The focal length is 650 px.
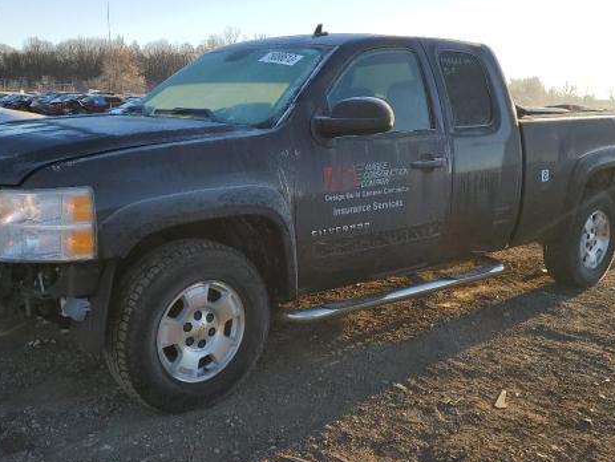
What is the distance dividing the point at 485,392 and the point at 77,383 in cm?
229

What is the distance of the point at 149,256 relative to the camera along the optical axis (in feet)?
10.2

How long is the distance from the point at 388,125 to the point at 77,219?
1710 millimetres

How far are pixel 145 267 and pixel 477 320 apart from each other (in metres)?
2.78

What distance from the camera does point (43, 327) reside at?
11.9 feet

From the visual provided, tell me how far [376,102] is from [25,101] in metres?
35.5

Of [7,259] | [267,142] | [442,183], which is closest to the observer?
[7,259]

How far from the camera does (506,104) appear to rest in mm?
4734

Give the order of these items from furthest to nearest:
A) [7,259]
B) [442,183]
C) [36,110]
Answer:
[36,110] > [442,183] > [7,259]

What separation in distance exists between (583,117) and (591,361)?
2.12 m

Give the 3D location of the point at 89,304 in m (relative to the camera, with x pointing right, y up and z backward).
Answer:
(-1.00, -0.34, -2.94)

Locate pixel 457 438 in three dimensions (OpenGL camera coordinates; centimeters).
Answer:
(72, -100, -320)

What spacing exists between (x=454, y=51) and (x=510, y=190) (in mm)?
1050

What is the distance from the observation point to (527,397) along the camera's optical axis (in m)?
3.68

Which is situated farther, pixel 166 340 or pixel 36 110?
pixel 36 110

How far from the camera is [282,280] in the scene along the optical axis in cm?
360

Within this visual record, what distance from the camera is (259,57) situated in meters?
4.12

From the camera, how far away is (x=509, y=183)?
4646 mm

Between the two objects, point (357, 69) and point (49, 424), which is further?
point (357, 69)

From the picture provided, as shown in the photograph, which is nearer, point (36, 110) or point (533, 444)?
point (533, 444)

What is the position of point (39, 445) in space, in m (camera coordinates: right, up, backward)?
(-1.24, -0.99, -2.95)

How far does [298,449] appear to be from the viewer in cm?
302

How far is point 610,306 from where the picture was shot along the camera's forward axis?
537 cm
